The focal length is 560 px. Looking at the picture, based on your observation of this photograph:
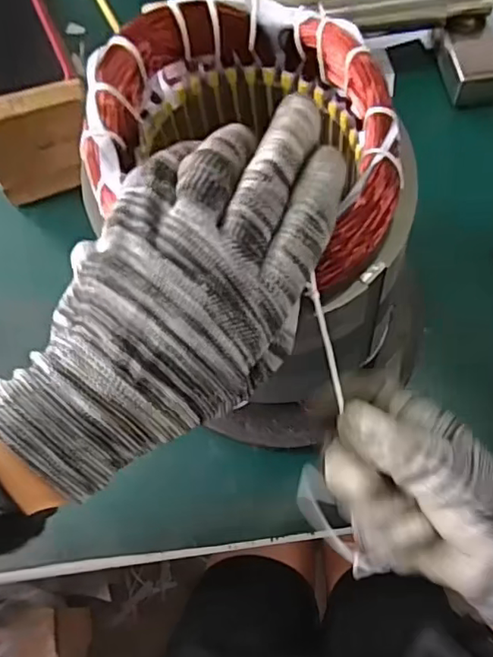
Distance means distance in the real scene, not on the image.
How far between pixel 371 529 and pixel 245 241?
0.138 meters

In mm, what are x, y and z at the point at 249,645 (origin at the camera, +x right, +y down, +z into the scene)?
(-3, 287, 457)

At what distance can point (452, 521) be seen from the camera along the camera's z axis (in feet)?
0.747

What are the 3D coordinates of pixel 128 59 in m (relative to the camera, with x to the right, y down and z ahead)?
(-0.044, -0.104, 0.308)

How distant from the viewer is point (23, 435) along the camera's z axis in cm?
22.9

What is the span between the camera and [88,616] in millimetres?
966

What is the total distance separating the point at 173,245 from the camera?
236 millimetres

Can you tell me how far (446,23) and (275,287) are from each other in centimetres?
36.8

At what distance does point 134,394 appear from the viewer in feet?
0.777

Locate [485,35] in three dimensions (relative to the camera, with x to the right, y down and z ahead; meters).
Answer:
(0.195, -0.216, 0.503)

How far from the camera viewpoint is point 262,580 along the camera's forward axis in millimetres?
491

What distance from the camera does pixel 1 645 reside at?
0.831 metres

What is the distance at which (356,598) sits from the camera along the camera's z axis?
0.525 metres

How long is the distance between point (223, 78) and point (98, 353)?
170mm

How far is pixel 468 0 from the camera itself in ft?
1.605

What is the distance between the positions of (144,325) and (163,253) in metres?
0.027
